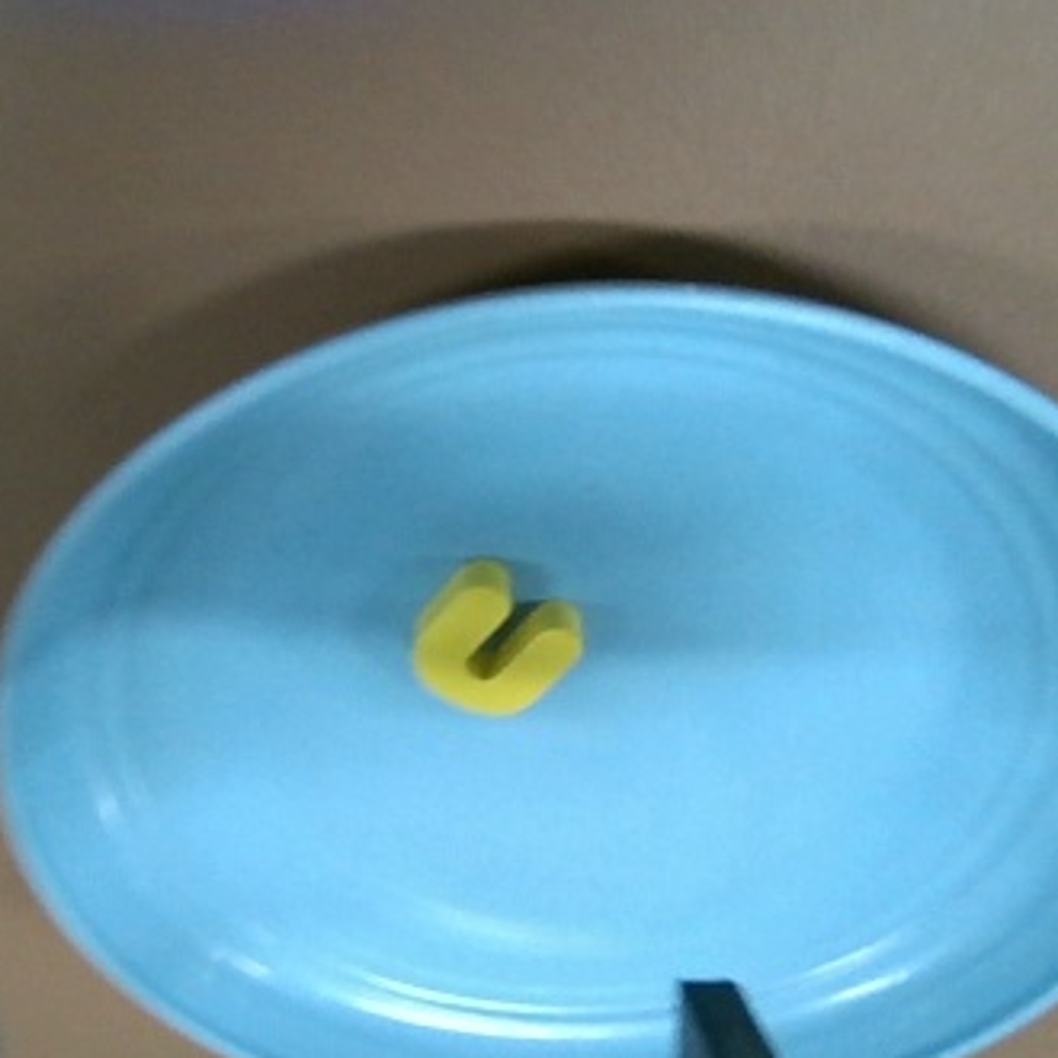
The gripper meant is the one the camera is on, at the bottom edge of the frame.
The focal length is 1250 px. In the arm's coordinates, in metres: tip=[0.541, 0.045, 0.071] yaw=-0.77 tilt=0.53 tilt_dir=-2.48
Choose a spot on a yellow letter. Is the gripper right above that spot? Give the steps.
Yellow letter: at (501, 642)
Going straight down, the gripper lands at: (384, 674)
Error right in the picture ≈ 0.019 m
Error up in the picture ≈ 0.012 m
Picture right, in the arm's axes = (cos(yaw), sin(yaw)) = (cos(-0.77), sin(-0.77)) = (0.718, -0.696)
Picture up, in the arm's axes = (-sin(yaw), cos(yaw)) = (0.696, 0.718)
Move = error right × picture right + error up × picture up = 0.019 × (0.718, -0.696) + 0.012 × (0.696, 0.718) = (0.022, -0.005) m
Target = tip + move = (0.541, 0.045) + (0.022, -0.005) = (0.563, 0.040) m
Distance to move = √(0.022² + (-0.005)²) = 0.023 m
Lined up (within 0.02 m)? 0.023 ≥ 0.02, so no
